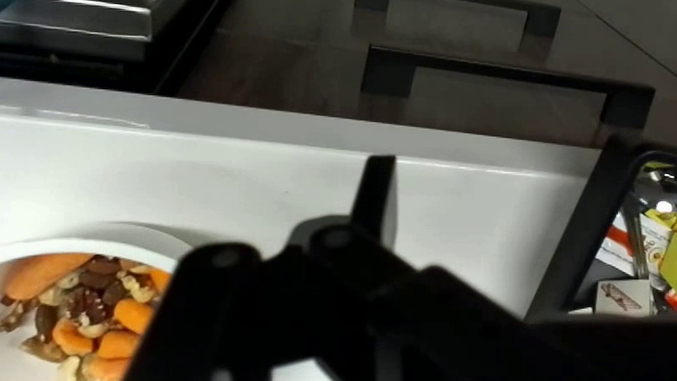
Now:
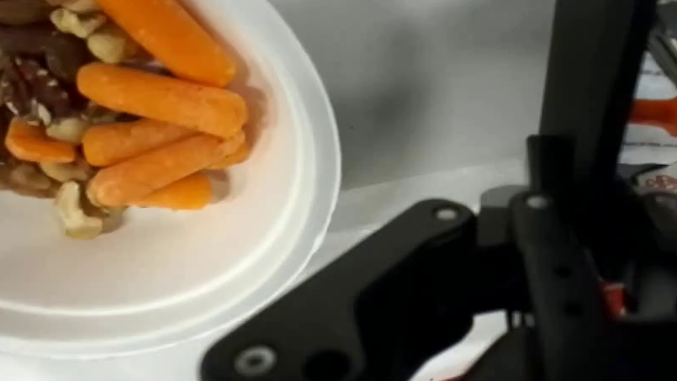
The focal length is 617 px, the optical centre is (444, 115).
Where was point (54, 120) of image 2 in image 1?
[89, 325]
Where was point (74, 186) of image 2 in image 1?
[76, 359]
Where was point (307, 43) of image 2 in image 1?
hidden
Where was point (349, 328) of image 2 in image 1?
on the gripper
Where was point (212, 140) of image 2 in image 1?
hidden
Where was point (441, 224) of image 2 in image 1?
on the gripper
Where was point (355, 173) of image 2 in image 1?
out of view
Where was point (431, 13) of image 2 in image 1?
hidden
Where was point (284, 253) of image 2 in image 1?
out of view
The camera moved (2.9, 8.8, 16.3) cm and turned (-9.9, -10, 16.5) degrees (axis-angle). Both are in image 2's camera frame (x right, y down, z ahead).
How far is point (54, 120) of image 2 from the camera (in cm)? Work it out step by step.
Match in image 1: (89, 325)
Lens distortion: small
With the camera's turn undone = (89, 325) rotated by (9.9, 10, -16.5) degrees = (282, 268)
Parallax in x = 282 - 54 = 228 px
Pixels from centre = 282 - 444 = -162 px
Depth = (focal length * move right - pixels from centre * move ahead) / parallax = (617 * 2.9 - (-162) * 16.3) / 228 = (1789.3 - (-2640.6)) / 228 = 4429.9 / 228 = 19.4 cm
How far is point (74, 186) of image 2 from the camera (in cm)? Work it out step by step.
Match in image 1: (76, 359)
Lens distortion: small
With the camera's turn undone = (76, 359) rotated by (9.9, 10, -16.5) degrees = (282, 298)
Parallax in x = 282 - 74 = 208 px
Pixels from centre = 282 - 444 = -162 px
Depth = (focal length * move right - pixels from centre * move ahead) / parallax = (617 * 2.9 - (-162) * 16.3) / 208 = (1789.3 - (-2640.6)) / 208 = 4429.9 / 208 = 21.3 cm
